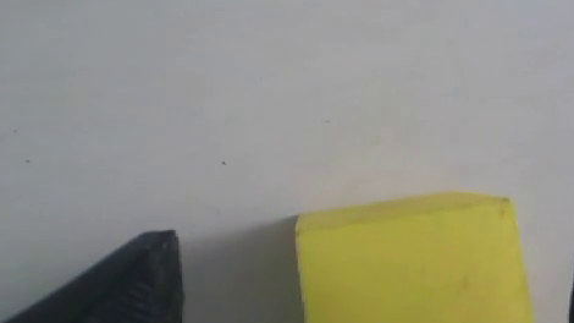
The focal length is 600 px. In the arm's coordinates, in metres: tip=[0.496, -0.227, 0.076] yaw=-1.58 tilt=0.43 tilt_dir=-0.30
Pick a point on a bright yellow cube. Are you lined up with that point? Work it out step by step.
Bright yellow cube: at (418, 299)
Where the gripper would land: (364, 245)
Error right in the picture ≈ 0.014 m
Error up in the picture ≈ -0.014 m
Picture right, in the arm's axes = (cos(yaw), sin(yaw)) = (cos(-1.58), sin(-1.58)) = (-0.009, -1.000)
Picture up, in the arm's axes = (-sin(yaw), cos(yaw)) = (1.000, -0.009)
Move = error right * picture right + error up * picture up = 0.014 * (-0.009, -1.000) + (-0.014) * (1.000, -0.009) = (-0.014, -0.014) m
Target = tip + move = (0.496, -0.227) + (-0.014, -0.014) = (0.482, -0.241) m
Distance to move = sqrt((-0.014)^2 + (-0.014)^2) = 0.01980 m
Lined up (within 0.02 m)? 0.01980 < 0.02, so yes
